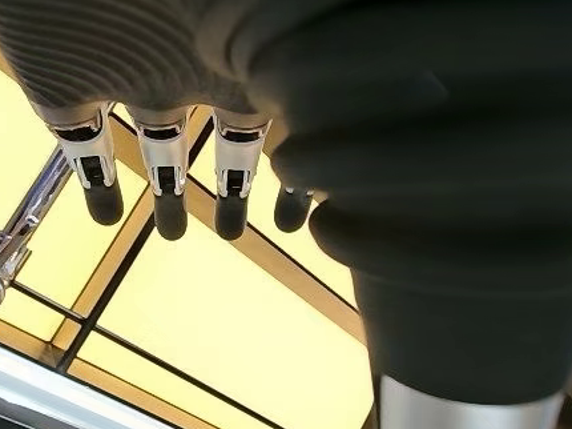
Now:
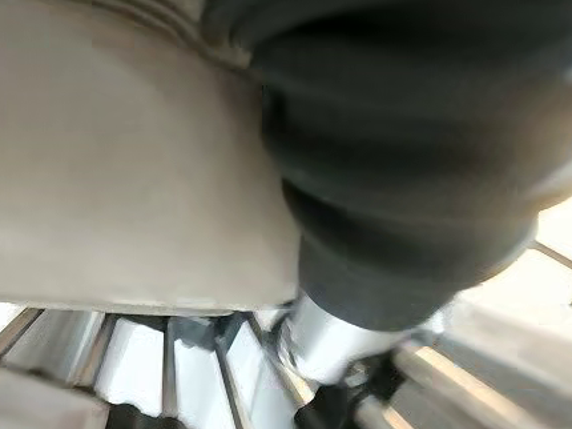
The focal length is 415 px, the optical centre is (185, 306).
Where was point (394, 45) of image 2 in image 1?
on the gripper
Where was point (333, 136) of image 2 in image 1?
on the gripper
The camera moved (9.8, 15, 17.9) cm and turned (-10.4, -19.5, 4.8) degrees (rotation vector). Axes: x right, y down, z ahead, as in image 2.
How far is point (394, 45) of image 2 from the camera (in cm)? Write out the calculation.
Same point in image 1: it moves with the camera, so can't triangulate
Estimated depth ≈ 5.0 cm
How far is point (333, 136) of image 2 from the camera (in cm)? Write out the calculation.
Same point in image 1: it moves with the camera, so can't triangulate
Estimated depth ≈ 6.4 cm
